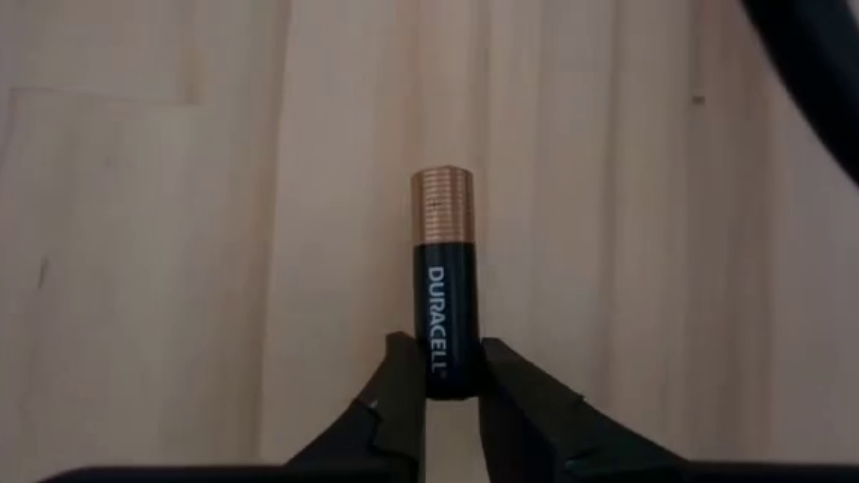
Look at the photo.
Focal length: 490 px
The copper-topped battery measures 12 mm across.
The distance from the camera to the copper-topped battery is 101 mm.
